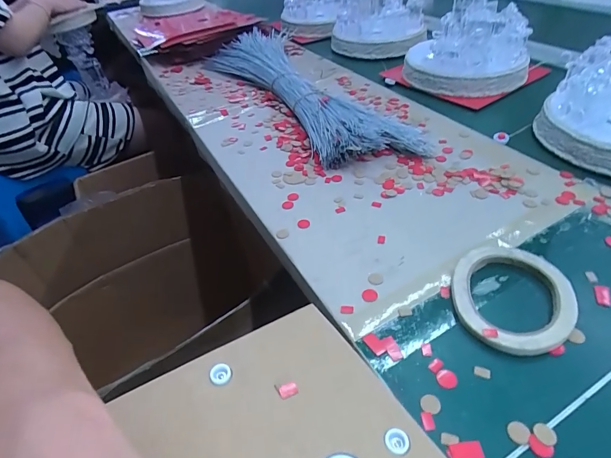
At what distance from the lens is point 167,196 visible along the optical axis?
0.88m

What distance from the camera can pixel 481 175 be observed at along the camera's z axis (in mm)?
456

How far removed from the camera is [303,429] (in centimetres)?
20.5

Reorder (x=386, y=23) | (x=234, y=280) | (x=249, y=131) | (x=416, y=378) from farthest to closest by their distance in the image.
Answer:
(x=234, y=280)
(x=386, y=23)
(x=249, y=131)
(x=416, y=378)

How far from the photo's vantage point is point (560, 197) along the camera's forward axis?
410 mm

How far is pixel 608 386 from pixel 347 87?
579 millimetres

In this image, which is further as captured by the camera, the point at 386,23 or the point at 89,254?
the point at 89,254

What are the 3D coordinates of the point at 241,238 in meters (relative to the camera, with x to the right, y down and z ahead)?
(-0.166, 0.024, 0.962)

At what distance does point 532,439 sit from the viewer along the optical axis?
241 millimetres

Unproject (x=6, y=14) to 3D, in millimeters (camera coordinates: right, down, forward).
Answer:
(-749, -538, 927)

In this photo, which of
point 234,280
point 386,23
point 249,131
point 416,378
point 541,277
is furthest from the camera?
point 234,280

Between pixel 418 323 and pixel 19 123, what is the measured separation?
3.971 ft

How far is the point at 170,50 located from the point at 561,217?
0.84 metres

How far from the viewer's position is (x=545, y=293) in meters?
0.32

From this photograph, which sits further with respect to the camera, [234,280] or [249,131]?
[234,280]

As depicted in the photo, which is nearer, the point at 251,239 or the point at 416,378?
the point at 416,378

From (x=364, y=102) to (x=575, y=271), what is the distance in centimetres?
41.1

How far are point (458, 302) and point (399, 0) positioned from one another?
0.68m

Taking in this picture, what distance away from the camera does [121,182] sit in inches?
43.83

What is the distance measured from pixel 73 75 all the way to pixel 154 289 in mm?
915

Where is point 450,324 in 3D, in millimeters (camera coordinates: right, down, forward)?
(120, 79, 308)

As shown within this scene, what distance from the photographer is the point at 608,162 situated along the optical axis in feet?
1.44

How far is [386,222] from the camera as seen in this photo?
40.5 cm
